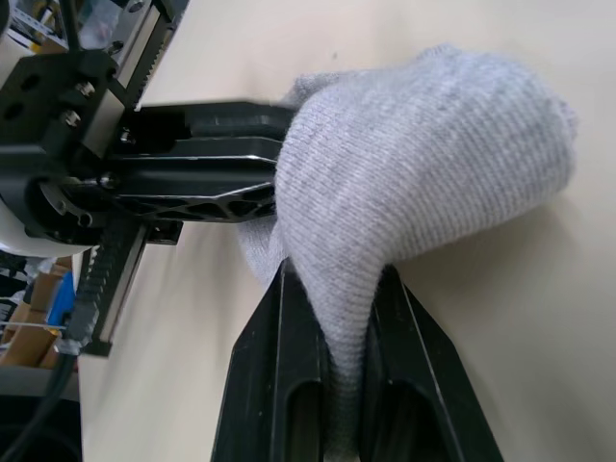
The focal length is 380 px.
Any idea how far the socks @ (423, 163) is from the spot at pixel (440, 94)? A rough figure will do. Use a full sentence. Measured in 3D, the distance from the socks @ (423, 163) to the spot at pixel (440, 94) is 12 mm.
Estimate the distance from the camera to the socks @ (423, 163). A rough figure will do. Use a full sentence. The socks @ (423, 163) appear at a camera distance of 58 mm.
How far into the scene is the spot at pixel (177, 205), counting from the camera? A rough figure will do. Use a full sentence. Relative to the camera, the spot at pixel (177, 205) sits at a depth of 105 mm.
